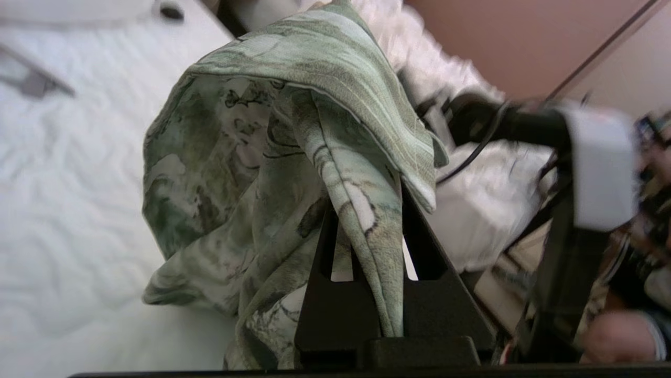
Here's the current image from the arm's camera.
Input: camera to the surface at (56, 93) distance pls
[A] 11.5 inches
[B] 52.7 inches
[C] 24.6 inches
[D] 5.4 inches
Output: [C] 24.6 inches
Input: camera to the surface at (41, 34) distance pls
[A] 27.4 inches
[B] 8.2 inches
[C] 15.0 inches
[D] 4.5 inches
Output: [A] 27.4 inches
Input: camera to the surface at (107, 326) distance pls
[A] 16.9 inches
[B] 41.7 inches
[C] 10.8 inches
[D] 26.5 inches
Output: [A] 16.9 inches
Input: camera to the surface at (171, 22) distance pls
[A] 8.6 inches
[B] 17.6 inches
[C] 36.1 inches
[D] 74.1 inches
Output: [C] 36.1 inches
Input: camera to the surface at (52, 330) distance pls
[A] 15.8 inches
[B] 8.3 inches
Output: [A] 15.8 inches
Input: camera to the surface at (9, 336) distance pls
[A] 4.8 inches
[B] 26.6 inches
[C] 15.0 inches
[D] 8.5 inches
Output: [C] 15.0 inches
